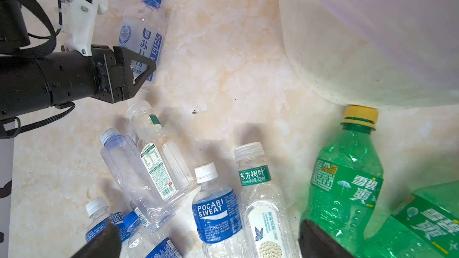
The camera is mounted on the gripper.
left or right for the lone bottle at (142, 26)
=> left
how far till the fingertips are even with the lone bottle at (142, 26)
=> 27.4 cm
